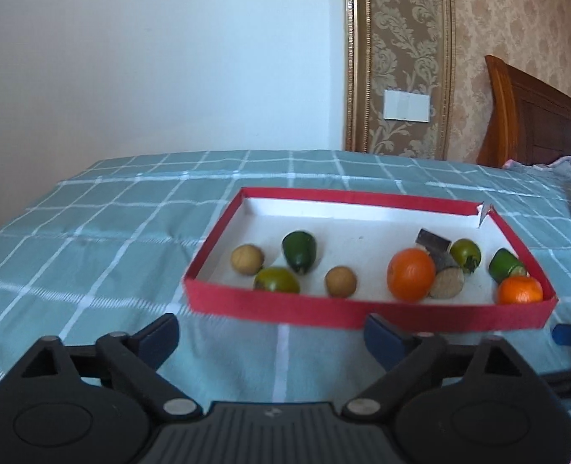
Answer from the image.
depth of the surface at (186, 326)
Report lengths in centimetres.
I'd estimate 21.9 cm.
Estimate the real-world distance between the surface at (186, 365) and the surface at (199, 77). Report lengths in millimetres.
About 787 mm.
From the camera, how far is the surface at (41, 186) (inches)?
The surface at (41, 186) sits about 29.6 in away.
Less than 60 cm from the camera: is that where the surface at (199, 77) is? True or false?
False
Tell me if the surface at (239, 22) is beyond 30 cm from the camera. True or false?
True
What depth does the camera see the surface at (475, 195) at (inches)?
18.5 in, roughly.
